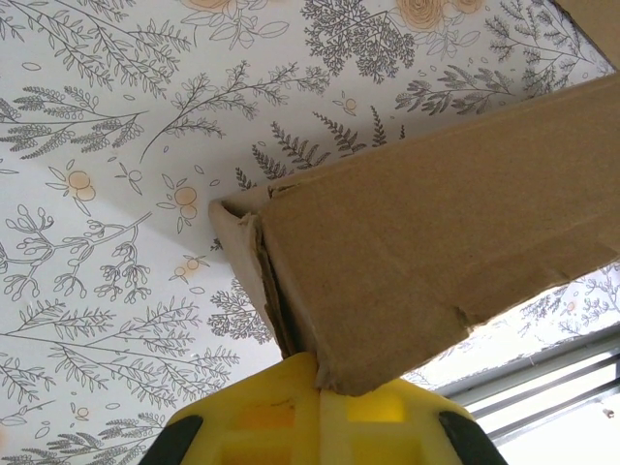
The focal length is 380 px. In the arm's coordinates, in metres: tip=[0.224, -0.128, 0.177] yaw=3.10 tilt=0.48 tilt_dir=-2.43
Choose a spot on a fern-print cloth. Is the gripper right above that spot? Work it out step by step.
Fern-print cloth: pixel (145, 110)
Where the gripper would land: (229, 257)
Error right in the picture ≈ -0.044 m
Error up in the picture ≈ 0.089 m
Picture right, in the arm's axes = (cos(yaw), sin(yaw)) = (cos(3.10), sin(3.10)) = (-0.999, 0.042)
Picture up, in the arm's axes = (-sin(yaw), cos(yaw)) = (-0.042, -0.999)
Move = error right · picture right + error up · picture up = -0.044 · (-0.999, 0.042) + 0.089 · (-0.042, -0.999) = (0.040, -0.091) m
Goal = tip + move = (0.224, -0.128) + (0.040, -0.091) = (0.264, -0.219) m
Length of the move = √(0.040² + (-0.091)²) = 0.099 m
Lined up (within 0.02 m)? 0.099 ≥ 0.02, so no
